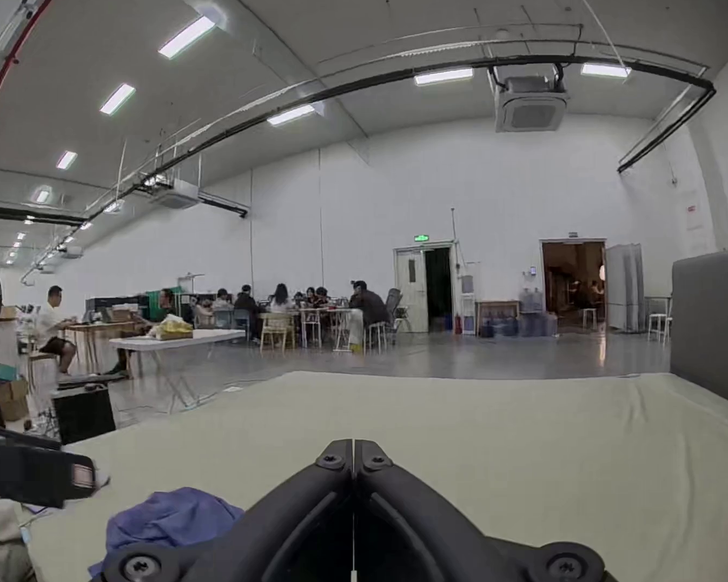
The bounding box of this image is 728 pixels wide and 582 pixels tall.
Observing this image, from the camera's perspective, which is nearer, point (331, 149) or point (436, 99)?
point (436, 99)

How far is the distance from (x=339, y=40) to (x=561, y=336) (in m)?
6.668

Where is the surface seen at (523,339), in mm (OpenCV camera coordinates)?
(3124, 911, 5440)

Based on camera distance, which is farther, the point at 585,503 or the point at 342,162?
the point at 342,162

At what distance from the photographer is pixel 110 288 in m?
8.026

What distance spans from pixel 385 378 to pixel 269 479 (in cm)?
93.4

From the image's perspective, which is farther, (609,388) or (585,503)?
(609,388)

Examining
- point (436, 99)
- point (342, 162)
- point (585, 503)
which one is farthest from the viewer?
point (342, 162)

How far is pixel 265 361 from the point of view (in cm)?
450.9

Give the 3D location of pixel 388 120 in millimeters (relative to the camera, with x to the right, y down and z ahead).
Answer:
(620, -4122, 6728)

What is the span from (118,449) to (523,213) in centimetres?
734.8

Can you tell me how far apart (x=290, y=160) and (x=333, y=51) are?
4428 millimetres

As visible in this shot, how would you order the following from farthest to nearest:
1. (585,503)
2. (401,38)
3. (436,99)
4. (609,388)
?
(436,99)
(401,38)
(609,388)
(585,503)

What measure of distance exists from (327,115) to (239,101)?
185.4 centimetres

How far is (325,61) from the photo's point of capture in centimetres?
436.2

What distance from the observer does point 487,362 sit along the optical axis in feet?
12.973

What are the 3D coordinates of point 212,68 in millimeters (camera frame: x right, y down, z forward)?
(-2618, -4012, 4116)

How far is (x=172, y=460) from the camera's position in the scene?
609mm

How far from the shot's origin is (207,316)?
642.3cm

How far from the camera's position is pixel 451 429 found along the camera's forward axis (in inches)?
32.20

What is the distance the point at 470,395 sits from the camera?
1106 mm

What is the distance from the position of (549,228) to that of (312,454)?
700.5 centimetres

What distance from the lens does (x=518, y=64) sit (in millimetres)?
2842
